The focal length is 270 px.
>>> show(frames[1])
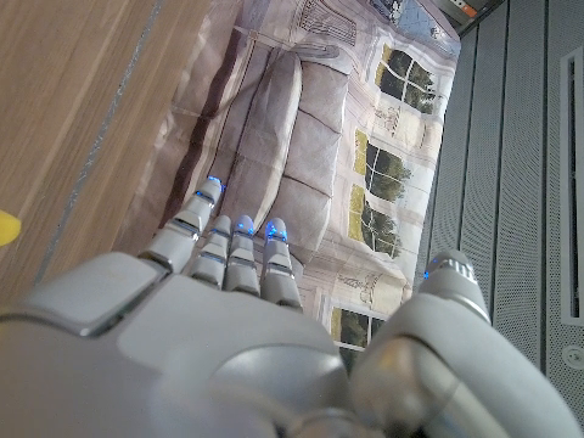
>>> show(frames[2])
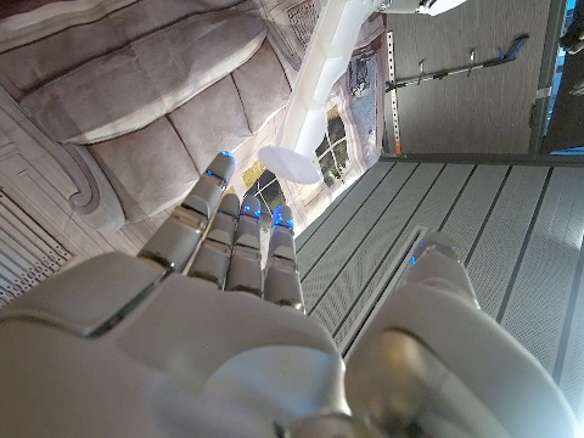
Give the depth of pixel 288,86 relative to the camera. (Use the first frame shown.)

roughly 0.744 m

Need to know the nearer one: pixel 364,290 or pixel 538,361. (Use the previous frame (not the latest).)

pixel 364,290

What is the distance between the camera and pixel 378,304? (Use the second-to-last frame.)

roughly 0.806 m

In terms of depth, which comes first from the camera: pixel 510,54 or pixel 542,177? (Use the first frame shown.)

pixel 542,177

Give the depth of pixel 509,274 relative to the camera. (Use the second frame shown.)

roughly 1.385 m

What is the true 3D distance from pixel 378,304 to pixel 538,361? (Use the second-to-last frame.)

roughly 0.823 m

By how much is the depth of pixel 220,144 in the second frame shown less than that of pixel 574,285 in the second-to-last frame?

0.472 m

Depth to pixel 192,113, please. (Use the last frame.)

roughly 0.571 m

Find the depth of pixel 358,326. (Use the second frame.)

roughly 1.425 m

